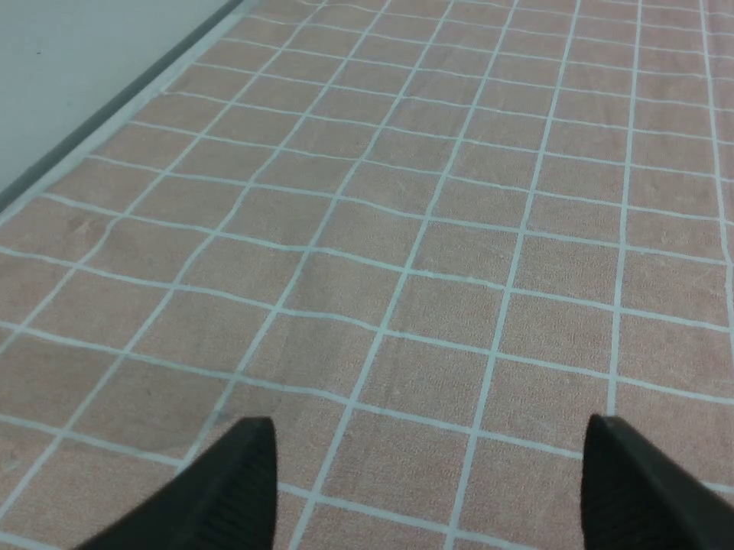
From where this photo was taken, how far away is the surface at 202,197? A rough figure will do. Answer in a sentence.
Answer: The surface at 202,197 sits about 36cm away.
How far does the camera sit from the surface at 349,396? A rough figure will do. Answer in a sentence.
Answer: The surface at 349,396 sits about 26cm away.
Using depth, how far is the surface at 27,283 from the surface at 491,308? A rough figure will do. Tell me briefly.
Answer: Around 20cm.
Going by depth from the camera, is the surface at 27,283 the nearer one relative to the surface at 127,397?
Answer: no
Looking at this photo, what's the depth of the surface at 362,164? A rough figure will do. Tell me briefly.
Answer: Maybe 38cm.
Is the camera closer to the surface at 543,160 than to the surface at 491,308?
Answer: no
